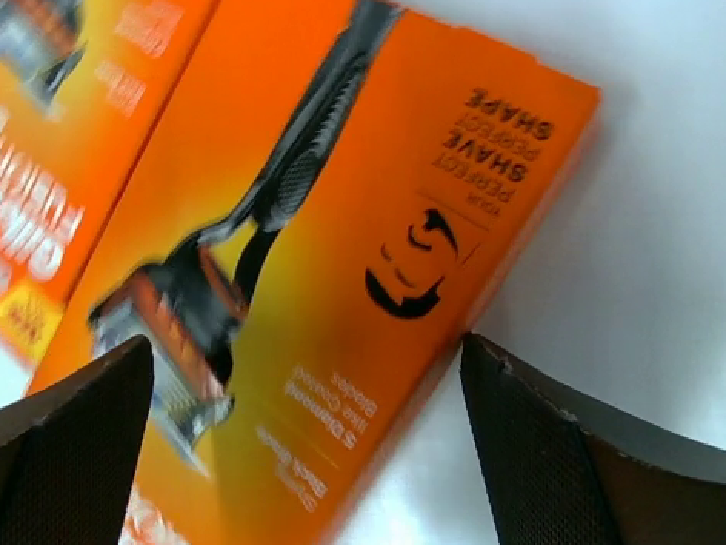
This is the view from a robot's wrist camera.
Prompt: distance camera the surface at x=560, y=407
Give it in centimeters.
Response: I'd say 10.0 cm.

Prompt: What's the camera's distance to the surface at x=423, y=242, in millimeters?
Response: Close to 138 mm.

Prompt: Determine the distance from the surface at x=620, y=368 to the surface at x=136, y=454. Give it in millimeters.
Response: Best guess: 112 mm.

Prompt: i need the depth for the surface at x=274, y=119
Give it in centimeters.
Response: It's about 15.3 cm away.

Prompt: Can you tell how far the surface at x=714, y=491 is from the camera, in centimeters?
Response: 5.9 cm.

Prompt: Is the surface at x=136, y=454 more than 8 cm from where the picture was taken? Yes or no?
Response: Yes.

